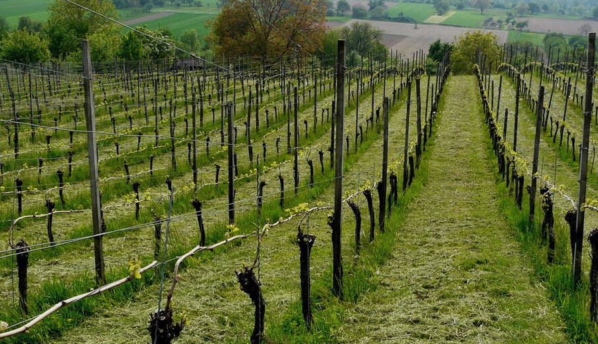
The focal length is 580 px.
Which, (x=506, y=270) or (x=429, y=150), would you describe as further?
(x=429, y=150)

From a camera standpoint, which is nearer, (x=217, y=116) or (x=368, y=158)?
(x=368, y=158)

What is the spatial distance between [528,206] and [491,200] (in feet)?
4.02

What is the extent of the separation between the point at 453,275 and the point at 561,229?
1.95 metres

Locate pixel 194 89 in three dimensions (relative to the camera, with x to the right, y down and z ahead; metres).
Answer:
(-3.51, -2.78, 19.28)

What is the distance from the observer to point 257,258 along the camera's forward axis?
4934mm

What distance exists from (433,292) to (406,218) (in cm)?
303

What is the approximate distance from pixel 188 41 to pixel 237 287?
57220mm

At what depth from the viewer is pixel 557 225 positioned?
7.96 meters

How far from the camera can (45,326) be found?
514 cm

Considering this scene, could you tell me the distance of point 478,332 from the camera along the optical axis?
17.0ft

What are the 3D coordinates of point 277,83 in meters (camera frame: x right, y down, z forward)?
(-1.00, -4.19, 27.17)

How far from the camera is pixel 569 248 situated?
7024 mm

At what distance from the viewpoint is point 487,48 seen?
46535 mm

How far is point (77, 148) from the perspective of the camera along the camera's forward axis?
14157 millimetres

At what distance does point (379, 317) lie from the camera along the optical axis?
218 inches

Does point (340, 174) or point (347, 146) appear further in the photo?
point (347, 146)

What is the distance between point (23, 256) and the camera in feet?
18.2

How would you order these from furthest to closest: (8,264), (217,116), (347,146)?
(217,116) → (347,146) → (8,264)

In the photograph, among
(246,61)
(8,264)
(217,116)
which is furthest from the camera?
(246,61)

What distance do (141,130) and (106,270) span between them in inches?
411

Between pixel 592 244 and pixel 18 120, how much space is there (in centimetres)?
1519

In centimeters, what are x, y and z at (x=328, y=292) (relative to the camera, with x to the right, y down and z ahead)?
(31, 127, 610)
